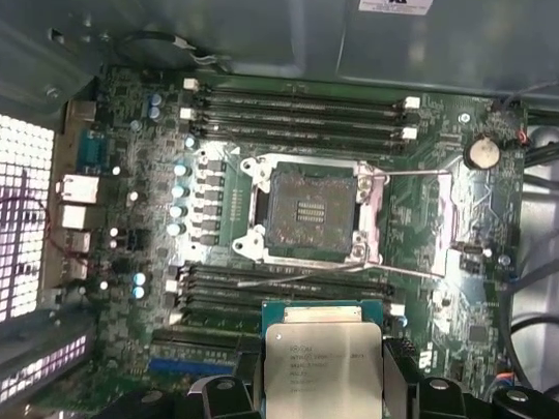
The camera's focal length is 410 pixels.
Operator: To touch the cpu at 321,367, would the camera have to travel farther than the open motherboard socket at 311,212 is from it?
A: yes B: no
Robot: B
Operator: Comparing closeness to the camera, which of these claims is accurate: the open motherboard socket at 311,212 is nearer or the cpu at 321,367 is nearer?
A: the cpu is nearer B: the open motherboard socket is nearer
Robot: A
